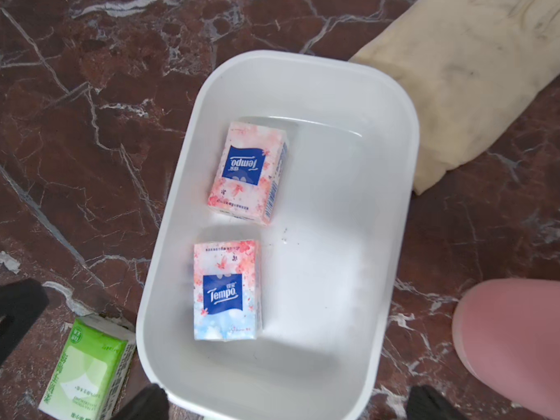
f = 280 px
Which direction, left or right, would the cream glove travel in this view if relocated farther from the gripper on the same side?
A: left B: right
B
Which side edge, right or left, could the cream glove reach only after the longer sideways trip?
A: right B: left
B
